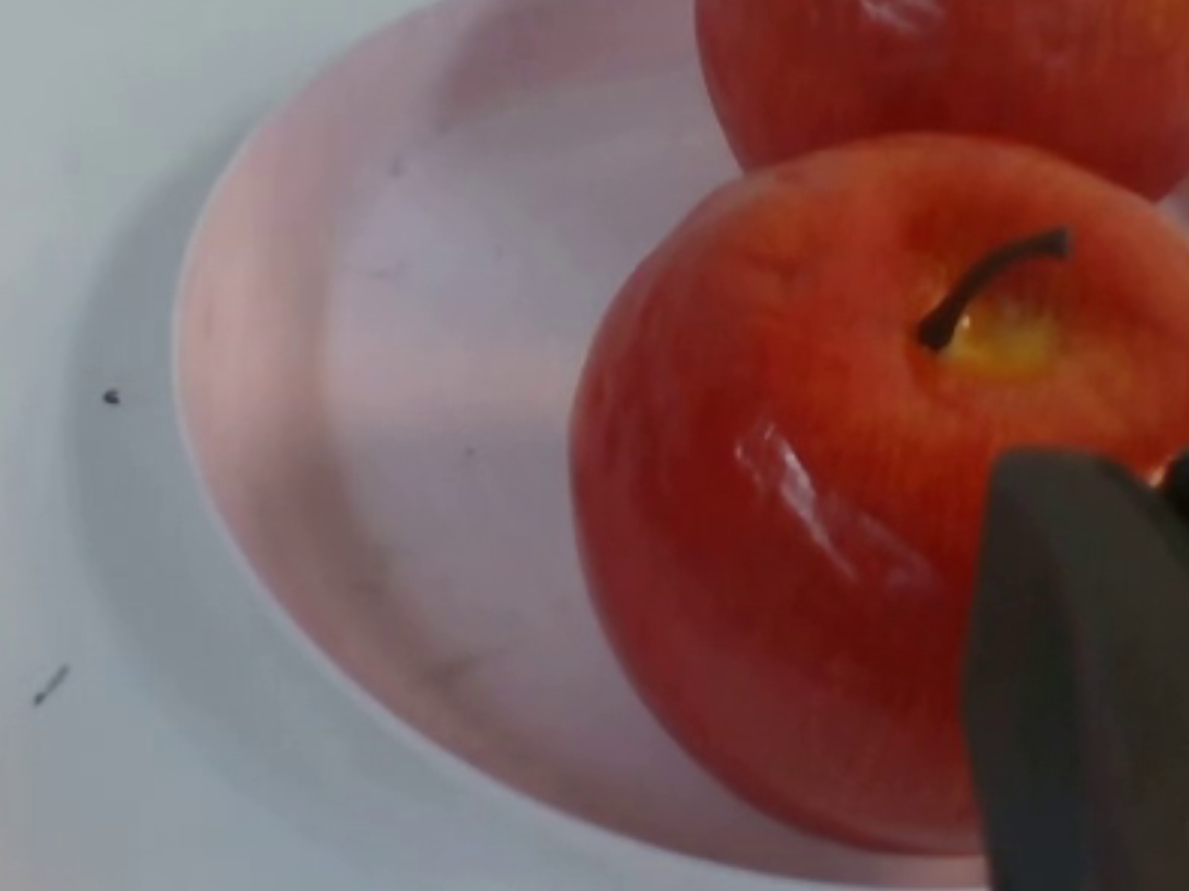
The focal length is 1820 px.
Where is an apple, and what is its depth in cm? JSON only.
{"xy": [880, 311], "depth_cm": 19.2}
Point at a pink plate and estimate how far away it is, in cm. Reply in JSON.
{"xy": [413, 248], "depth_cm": 29.7}
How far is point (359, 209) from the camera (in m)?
0.300
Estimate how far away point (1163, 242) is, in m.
0.199
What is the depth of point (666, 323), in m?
0.198
